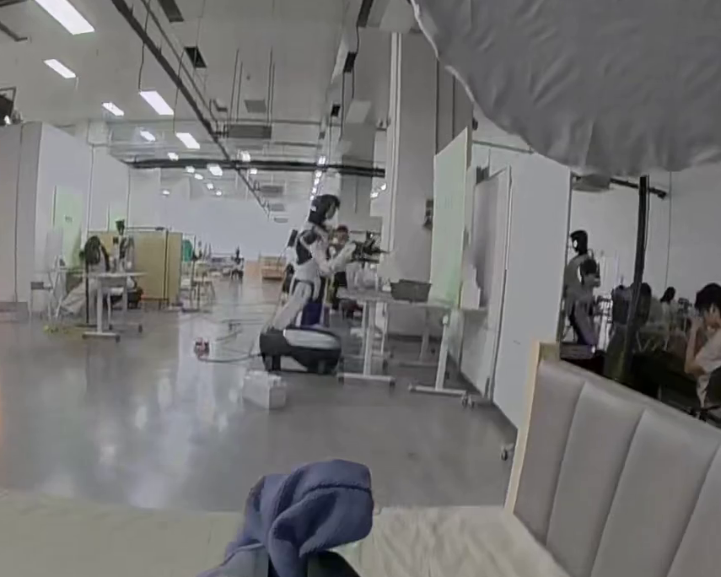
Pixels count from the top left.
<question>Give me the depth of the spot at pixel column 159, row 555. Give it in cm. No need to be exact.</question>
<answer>69 centimeters.</answer>
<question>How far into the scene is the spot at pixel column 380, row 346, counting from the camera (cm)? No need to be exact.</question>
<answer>454 centimeters.</answer>
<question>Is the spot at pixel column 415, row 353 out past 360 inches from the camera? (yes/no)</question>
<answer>No.</answer>
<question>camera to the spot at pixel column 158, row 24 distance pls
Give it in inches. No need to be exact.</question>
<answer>220 inches.</answer>
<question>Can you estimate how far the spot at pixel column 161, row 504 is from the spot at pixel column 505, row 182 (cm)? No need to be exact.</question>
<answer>306 centimeters.</answer>
